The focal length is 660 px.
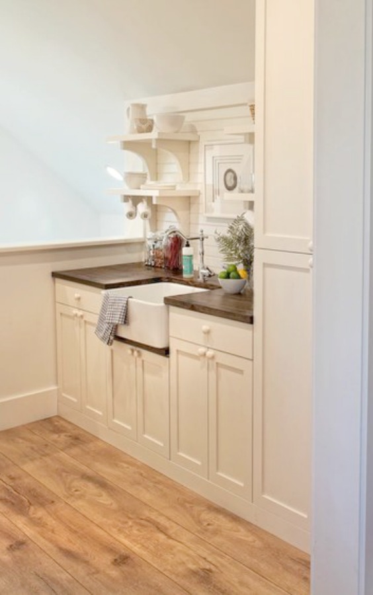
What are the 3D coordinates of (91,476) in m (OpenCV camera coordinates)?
(-0.47, 0.88, 3.25)

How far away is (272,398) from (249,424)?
19 centimetres

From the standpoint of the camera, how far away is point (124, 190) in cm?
397

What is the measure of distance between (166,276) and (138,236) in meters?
0.68

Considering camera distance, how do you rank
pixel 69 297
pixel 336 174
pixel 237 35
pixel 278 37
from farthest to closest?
pixel 69 297 > pixel 237 35 > pixel 278 37 > pixel 336 174

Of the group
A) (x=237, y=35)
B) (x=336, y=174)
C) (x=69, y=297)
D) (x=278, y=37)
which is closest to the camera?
(x=336, y=174)

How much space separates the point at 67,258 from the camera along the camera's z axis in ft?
13.1

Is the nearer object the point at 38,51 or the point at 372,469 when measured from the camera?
the point at 372,469

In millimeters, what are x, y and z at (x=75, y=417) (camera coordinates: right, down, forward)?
(-661, 716, 3924)

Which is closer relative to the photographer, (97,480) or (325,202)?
(325,202)

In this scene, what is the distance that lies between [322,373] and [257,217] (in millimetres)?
1180

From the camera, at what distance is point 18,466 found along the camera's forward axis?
3369 mm

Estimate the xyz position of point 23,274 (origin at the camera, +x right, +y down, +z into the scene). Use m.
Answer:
(-0.94, -0.13, 3.81)

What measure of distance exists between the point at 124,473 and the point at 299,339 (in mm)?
1314

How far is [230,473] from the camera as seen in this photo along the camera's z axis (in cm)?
286

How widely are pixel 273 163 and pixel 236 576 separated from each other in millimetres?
1534

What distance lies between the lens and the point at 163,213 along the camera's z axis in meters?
4.18

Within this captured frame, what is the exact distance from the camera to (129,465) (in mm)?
3373

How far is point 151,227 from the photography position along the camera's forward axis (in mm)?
4227

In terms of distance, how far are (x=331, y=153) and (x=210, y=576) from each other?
170 centimetres

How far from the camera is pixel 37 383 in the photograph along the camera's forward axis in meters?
3.98

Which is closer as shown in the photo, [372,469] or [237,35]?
[372,469]

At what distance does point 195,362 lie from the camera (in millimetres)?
2947
